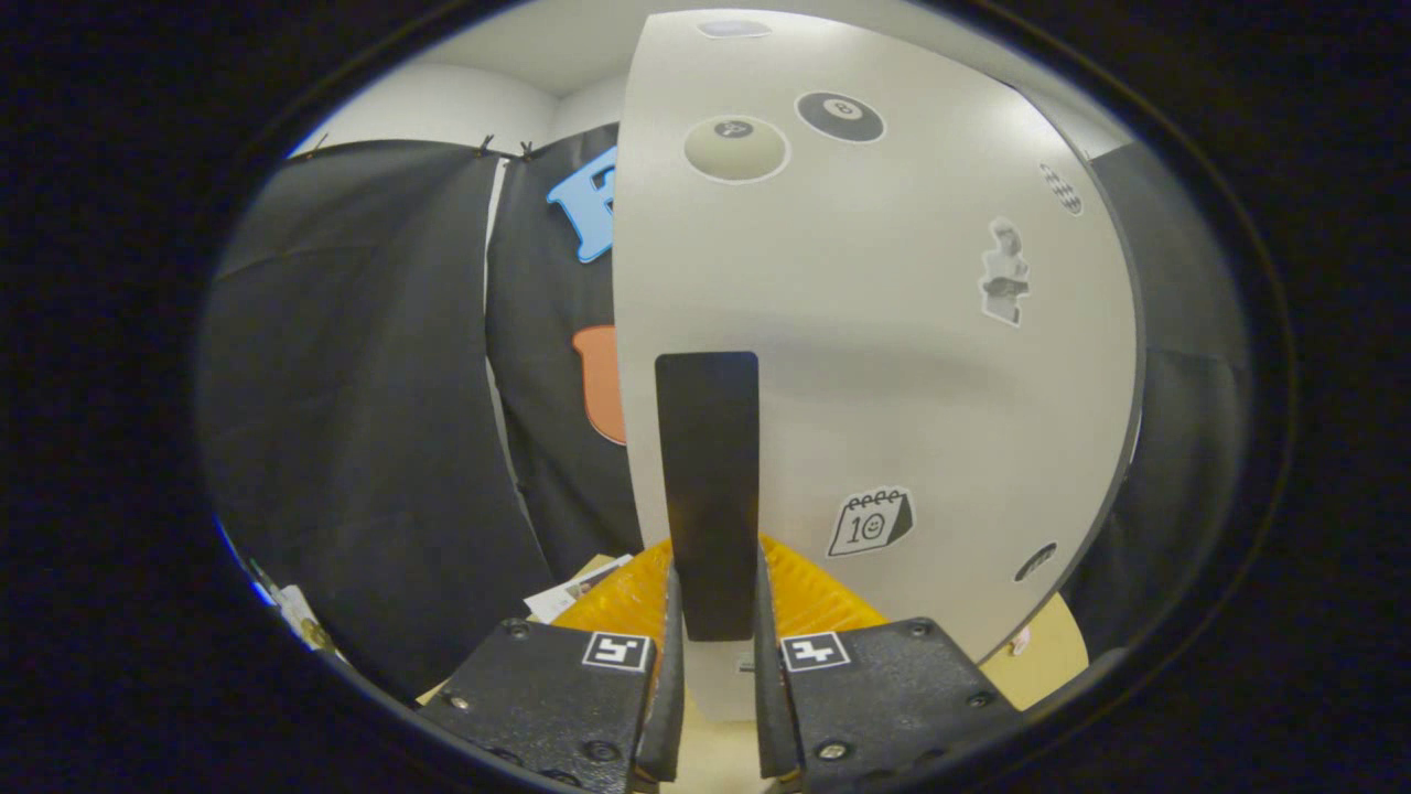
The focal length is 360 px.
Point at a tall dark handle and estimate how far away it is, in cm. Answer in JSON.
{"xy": [708, 491], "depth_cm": 12.0}
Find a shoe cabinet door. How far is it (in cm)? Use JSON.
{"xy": [882, 365], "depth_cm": 15.4}
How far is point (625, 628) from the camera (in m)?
0.08
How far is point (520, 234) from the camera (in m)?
0.82
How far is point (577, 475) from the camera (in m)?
0.93
